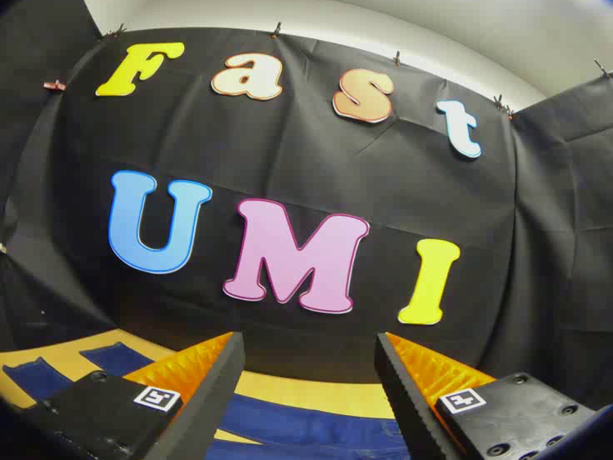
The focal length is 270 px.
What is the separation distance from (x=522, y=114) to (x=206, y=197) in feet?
4.42

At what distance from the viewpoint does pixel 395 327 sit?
0.68 metres

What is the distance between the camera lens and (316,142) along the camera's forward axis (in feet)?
2.17

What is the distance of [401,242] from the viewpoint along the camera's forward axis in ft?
2.22

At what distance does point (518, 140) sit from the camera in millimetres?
811

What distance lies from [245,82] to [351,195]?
0.50 metres

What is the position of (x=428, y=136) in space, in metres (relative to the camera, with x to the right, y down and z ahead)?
(0.386, -0.330, 0.728)

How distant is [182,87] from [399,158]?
2.344 ft

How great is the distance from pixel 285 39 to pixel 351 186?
674 millimetres

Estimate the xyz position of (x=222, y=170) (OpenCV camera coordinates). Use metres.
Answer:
(-0.214, -0.170, 0.638)

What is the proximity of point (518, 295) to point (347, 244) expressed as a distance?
2.308 ft

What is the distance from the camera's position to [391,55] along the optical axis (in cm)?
79.6

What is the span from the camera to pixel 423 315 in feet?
2.25

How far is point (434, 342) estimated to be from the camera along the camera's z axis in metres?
0.70

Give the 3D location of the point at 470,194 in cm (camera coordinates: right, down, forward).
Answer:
(53.3, -12.3, 73.7)

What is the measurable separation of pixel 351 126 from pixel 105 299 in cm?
93.5

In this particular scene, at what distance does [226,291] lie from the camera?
0.61 meters

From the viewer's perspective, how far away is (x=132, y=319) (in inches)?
23.98
